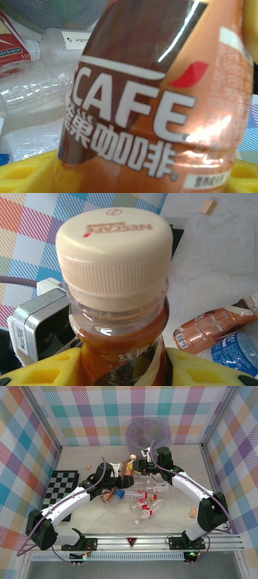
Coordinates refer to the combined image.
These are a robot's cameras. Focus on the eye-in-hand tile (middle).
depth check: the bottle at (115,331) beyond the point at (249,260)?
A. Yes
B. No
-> B.
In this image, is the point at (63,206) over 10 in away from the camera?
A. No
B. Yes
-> B.
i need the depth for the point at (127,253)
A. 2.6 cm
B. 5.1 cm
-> B.
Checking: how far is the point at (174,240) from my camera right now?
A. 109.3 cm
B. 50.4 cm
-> B.
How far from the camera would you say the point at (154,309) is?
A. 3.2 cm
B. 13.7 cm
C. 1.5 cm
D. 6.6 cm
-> D.
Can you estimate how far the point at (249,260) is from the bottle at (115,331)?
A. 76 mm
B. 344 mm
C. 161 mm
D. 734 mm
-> B.
